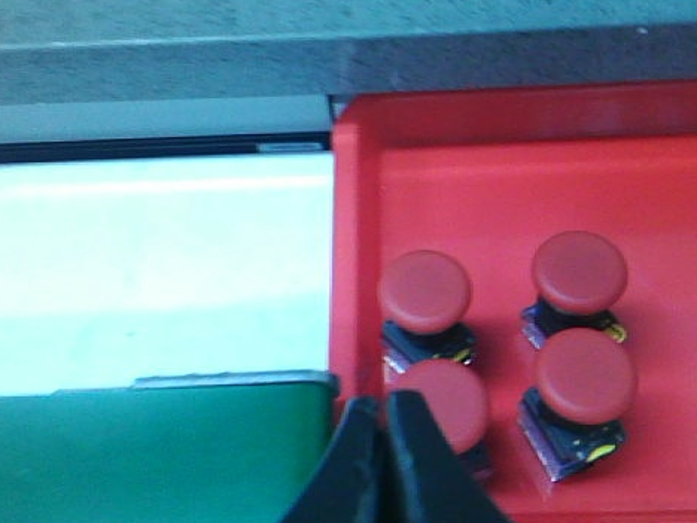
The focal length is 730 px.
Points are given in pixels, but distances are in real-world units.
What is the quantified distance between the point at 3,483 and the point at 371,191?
0.22m

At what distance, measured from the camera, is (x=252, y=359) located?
375mm

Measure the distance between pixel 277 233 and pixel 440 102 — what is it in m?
0.12

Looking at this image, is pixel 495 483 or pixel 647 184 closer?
pixel 495 483

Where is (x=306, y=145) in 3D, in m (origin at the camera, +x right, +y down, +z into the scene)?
(-0.026, -0.071, 0.446)

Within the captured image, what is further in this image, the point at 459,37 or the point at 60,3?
the point at 60,3

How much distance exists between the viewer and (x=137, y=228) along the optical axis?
1.387ft

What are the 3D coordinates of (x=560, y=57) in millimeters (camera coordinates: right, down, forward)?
(106, -102, 361)

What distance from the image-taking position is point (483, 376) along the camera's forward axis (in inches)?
13.96

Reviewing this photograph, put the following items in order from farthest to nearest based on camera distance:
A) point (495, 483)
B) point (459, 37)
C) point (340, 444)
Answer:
point (459, 37) → point (495, 483) → point (340, 444)

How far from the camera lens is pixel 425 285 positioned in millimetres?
299

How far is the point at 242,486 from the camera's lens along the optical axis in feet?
0.89

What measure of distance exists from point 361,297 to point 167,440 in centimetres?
11.7

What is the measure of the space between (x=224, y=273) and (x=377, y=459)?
31.9cm

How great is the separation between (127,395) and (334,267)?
0.12m

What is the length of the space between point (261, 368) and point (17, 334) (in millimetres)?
132

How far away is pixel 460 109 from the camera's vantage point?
1.338 ft

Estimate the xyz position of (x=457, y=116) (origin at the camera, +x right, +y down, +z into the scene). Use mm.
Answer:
(62, -82, 412)

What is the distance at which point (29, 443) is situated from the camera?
28.6cm

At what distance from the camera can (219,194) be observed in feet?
1.42

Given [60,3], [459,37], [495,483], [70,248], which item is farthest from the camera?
[70,248]

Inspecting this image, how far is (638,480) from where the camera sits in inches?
12.66

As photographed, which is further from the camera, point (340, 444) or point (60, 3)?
point (60, 3)
